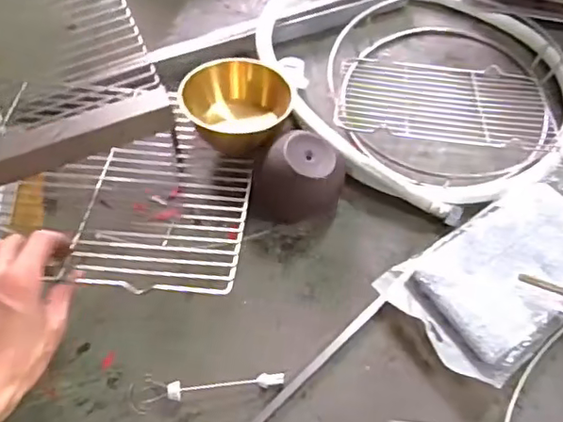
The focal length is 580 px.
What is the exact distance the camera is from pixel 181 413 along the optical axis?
1.850 feet

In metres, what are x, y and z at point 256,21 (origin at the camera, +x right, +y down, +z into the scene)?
(-0.032, -0.249, 0.769)

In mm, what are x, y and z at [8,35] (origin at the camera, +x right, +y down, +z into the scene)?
(-392, -252, 859)

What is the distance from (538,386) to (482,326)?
0.077 m

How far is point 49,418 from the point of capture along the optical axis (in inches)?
22.40

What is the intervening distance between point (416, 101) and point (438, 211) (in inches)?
5.67

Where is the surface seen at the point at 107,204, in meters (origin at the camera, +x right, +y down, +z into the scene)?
(-0.196, -0.007, 0.666)

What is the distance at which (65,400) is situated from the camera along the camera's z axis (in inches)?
22.70

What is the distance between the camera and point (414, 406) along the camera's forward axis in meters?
0.558

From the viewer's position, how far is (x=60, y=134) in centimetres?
58.7

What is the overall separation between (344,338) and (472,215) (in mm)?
197

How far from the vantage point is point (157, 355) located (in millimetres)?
592

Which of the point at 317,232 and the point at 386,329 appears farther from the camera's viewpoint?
the point at 317,232

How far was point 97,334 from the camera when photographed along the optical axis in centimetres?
60.6

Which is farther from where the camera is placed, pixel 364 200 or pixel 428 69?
pixel 428 69

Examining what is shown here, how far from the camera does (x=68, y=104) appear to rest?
61.3 cm

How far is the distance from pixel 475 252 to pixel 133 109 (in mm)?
383

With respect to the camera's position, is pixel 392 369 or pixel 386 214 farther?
pixel 386 214

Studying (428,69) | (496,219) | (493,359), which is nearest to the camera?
(493,359)

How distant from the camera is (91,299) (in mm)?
620

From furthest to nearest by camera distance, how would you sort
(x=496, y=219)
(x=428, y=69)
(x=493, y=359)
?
(x=428, y=69), (x=496, y=219), (x=493, y=359)

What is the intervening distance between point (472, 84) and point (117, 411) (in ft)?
1.824

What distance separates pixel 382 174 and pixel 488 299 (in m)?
0.176
